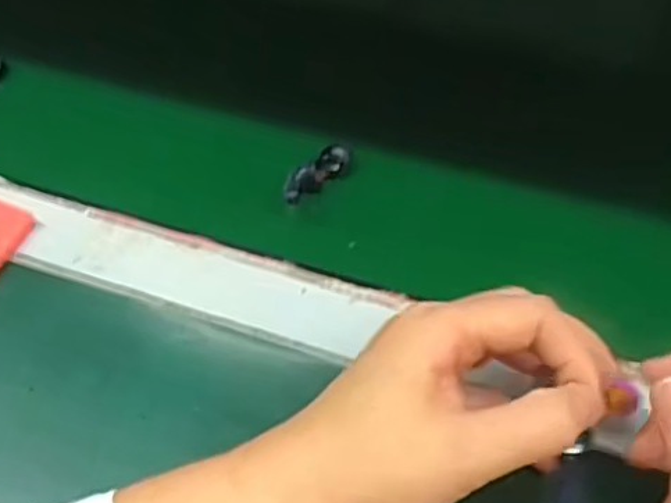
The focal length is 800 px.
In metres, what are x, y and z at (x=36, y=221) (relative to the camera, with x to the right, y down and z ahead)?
(-0.148, -0.015, 0.395)

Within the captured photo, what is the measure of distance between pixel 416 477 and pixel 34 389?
0.180 m

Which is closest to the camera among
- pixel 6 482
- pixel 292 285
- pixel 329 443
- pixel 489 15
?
pixel 329 443

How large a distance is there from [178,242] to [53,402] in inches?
3.68

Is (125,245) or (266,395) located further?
(125,245)

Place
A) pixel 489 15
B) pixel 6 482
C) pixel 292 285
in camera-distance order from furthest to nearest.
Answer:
pixel 489 15
pixel 292 285
pixel 6 482

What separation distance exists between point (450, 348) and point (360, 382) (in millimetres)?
32

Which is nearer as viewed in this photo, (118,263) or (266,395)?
(266,395)

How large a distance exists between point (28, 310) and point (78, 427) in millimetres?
63

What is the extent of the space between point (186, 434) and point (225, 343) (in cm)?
4.3

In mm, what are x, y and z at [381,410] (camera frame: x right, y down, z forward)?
(15, 52, 260)

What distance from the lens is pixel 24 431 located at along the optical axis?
334 millimetres

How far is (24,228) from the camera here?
0.391 meters

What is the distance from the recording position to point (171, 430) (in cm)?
33.3

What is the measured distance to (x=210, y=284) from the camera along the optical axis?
1.216 ft

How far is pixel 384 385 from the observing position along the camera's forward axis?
0.263 meters

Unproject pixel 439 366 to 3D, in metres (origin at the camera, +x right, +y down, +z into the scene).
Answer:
(0.035, 0.038, 0.268)

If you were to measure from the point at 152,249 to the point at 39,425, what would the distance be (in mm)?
96

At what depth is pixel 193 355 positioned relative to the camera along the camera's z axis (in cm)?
34.9

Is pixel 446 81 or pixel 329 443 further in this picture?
pixel 446 81

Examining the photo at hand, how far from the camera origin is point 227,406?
33.7cm

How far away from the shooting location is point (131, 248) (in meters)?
0.384

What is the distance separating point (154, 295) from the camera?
0.367 metres
